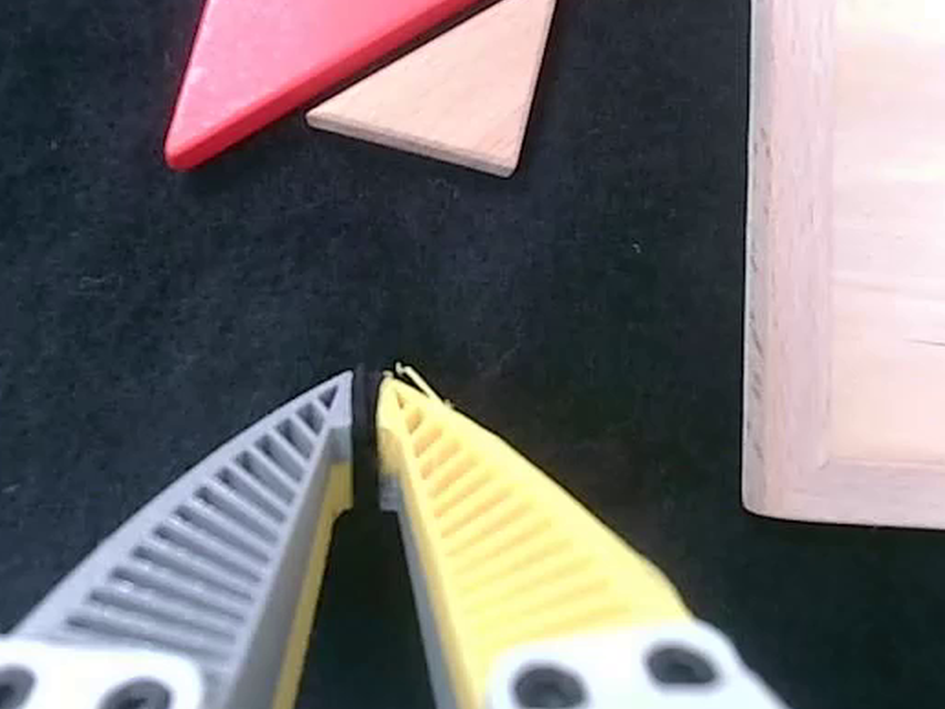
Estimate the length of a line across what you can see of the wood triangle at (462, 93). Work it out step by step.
True size ≈ 2.4 cm
Edge pixels: (432, 41), (509, 175)
Size in the image = √((509 − 432)² + (175 − 41)²) = 155 px
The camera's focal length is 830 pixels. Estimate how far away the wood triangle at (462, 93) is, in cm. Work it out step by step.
Distance from the camera = focal length × true size ÷ size in the image = 830 × 2.4 ÷ 155 = 12.9 cm
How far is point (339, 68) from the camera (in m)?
0.13
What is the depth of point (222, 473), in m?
0.10
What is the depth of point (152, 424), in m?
0.13
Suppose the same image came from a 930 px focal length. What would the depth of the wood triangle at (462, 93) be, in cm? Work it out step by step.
Distance from the camera = focal length × true size ÷ size in the image = 930 × 2.4 ÷ 155 = 14.4 cm
